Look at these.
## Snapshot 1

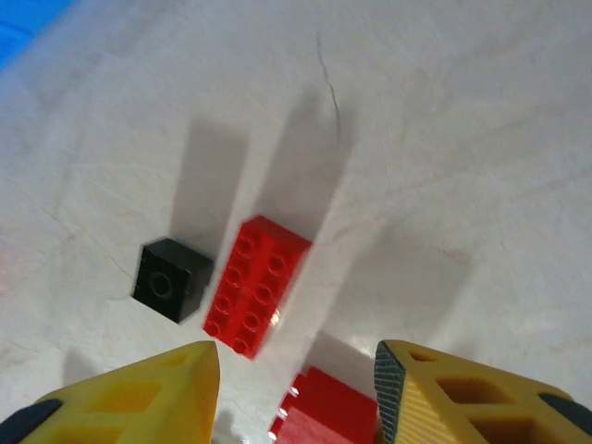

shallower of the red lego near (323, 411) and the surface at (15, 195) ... red lego near (323, 411)
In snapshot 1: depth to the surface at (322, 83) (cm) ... 15.8
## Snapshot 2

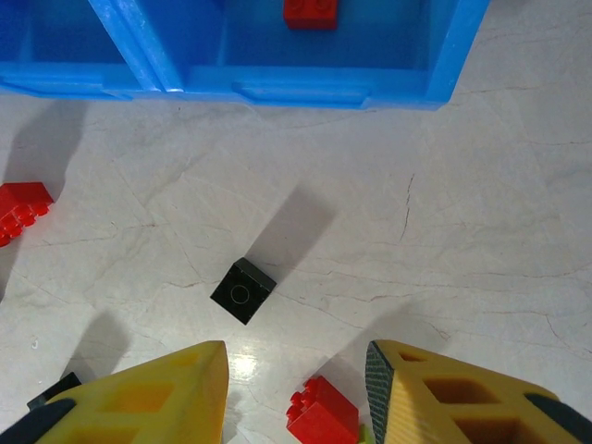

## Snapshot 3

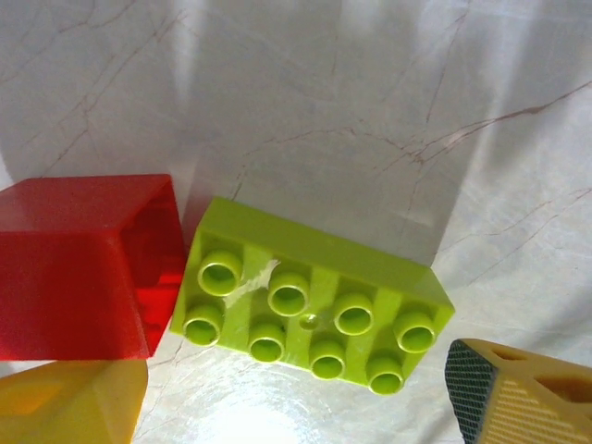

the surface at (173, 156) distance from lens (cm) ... 9.0
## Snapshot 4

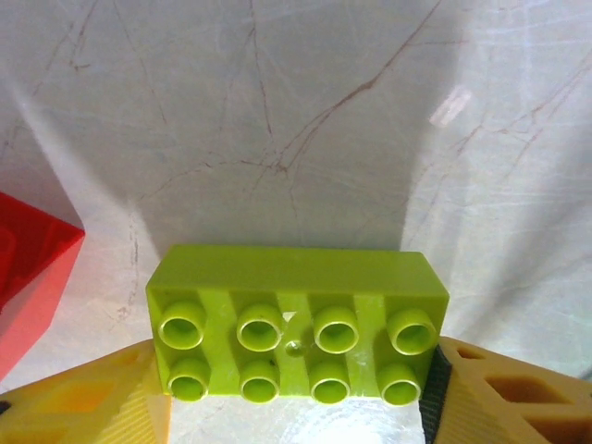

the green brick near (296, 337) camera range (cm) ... 8.4
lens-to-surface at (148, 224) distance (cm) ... 9.7
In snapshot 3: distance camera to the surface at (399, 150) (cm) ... 8.9
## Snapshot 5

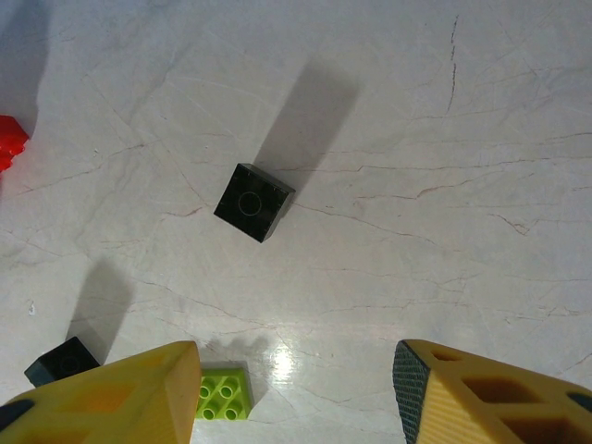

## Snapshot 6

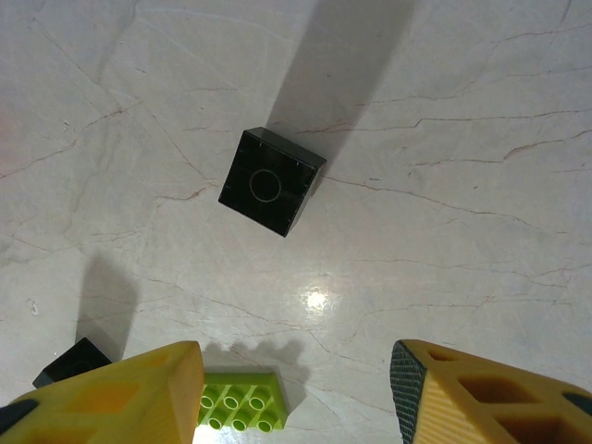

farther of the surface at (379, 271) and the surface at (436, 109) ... surface at (379, 271)
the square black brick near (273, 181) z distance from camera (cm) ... 14.1
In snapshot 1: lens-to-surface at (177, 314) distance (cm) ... 18.3
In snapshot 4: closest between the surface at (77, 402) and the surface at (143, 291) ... surface at (77, 402)
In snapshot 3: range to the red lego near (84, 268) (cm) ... 6.7
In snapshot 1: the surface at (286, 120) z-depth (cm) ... 16.7
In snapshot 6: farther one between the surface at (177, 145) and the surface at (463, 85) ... surface at (177, 145)
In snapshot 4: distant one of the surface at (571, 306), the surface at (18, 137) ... surface at (571, 306)
